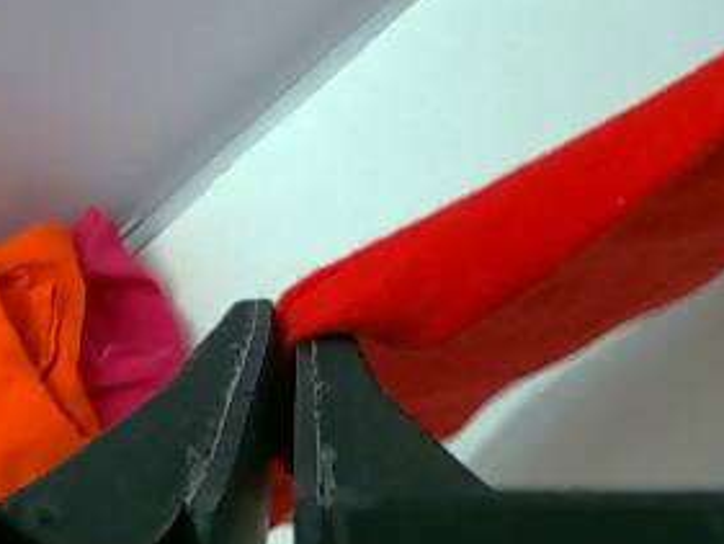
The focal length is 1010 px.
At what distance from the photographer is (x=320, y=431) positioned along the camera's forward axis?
0.096m

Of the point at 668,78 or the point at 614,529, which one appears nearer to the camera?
the point at 614,529

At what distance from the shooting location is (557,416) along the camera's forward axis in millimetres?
630

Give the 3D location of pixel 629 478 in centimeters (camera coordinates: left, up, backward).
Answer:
(-15.6, -12.0, -60.0)

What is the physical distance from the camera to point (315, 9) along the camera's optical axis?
772 millimetres

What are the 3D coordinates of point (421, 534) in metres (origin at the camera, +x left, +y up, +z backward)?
(-0.002, -0.011, -0.042)

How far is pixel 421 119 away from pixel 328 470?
0.679 m

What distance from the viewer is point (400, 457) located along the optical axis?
0.091 metres

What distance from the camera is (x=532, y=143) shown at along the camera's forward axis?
2.306 ft

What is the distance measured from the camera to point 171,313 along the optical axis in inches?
29.92

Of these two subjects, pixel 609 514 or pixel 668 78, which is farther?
pixel 668 78

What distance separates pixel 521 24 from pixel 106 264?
35.5 cm

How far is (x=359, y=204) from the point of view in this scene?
0.746m

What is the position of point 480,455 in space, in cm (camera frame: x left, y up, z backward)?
(-7.4, -11.4, -64.3)

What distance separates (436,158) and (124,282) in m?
0.250

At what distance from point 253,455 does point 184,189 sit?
28.83 inches

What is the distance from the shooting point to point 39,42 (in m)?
0.654

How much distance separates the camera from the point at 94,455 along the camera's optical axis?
0.092 m

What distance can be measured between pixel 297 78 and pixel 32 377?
13.03 inches
